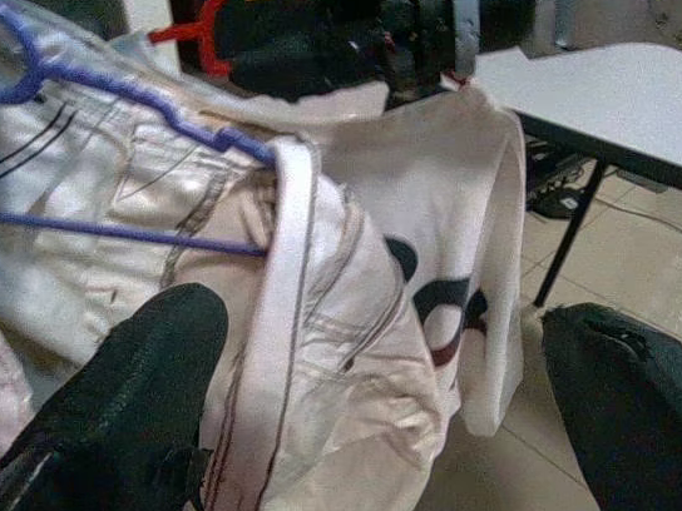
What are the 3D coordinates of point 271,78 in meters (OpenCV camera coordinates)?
(-0.038, -0.098, 0.284)

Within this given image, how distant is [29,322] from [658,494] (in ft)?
1.126

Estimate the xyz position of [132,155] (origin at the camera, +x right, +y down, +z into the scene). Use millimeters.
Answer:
(-111, -53, 273)

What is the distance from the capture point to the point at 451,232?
0.376m

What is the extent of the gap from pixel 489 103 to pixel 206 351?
28.3 cm

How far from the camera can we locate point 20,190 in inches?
10.27

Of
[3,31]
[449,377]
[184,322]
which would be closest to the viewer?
[184,322]

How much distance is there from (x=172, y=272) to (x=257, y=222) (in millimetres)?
89

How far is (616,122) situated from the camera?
0.464 metres

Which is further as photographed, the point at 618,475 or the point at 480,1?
the point at 480,1

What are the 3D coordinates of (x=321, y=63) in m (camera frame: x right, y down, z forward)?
(-0.010, -0.102, 0.273)

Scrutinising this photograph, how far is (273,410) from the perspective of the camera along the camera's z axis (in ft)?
0.773

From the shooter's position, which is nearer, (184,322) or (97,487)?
(97,487)

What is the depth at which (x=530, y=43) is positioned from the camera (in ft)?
0.875

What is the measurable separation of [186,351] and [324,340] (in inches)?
7.70

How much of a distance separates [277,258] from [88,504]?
169 mm

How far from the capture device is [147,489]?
6.9 centimetres

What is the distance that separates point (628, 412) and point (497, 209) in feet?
1.033

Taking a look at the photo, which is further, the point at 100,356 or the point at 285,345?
the point at 285,345

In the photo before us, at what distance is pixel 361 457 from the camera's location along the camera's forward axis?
434 millimetres

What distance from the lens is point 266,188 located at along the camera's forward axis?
0.800ft

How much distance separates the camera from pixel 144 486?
0.069 metres

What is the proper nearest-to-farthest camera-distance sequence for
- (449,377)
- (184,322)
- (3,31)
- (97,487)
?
(97,487) < (184,322) < (3,31) < (449,377)
